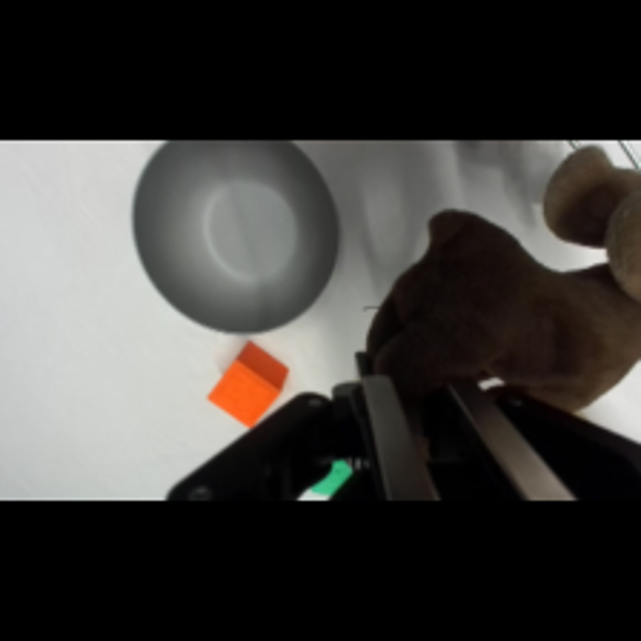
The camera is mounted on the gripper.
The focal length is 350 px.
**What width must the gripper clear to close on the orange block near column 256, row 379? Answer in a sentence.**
My estimate is 0.051m.

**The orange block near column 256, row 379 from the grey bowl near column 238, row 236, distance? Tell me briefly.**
approx 0.144m

